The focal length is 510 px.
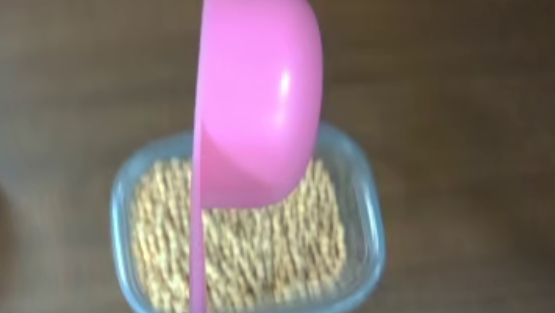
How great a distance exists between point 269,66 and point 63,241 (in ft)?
0.966

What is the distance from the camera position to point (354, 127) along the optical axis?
39.8 centimetres

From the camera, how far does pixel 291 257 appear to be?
335mm

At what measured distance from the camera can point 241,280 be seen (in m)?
0.314

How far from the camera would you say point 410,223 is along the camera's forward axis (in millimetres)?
390

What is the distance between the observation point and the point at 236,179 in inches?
4.69

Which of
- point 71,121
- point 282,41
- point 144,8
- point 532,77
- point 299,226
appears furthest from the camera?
point 532,77

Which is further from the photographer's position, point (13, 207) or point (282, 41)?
point (13, 207)

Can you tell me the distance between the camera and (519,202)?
404 millimetres

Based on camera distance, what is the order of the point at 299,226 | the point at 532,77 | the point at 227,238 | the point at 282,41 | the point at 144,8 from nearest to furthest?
the point at 282,41, the point at 227,238, the point at 299,226, the point at 144,8, the point at 532,77

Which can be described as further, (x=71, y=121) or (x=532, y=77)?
(x=532, y=77)

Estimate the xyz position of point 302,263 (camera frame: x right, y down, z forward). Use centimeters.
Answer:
(1.5, 7.0, 33.6)

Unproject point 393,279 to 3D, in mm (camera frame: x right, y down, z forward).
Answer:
(82, 89, 381)

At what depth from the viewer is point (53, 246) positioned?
0.351m

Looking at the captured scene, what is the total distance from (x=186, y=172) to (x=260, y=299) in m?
0.091

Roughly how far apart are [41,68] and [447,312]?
13.90 inches

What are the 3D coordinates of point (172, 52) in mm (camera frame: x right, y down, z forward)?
(-82, -81, 390)

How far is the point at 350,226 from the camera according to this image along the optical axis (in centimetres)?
33.9

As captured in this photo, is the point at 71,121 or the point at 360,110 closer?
the point at 71,121

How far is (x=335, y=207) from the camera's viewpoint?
0.352 metres

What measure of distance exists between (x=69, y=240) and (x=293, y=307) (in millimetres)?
171

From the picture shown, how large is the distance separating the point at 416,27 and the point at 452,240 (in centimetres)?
16.7

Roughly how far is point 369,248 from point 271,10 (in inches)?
8.59
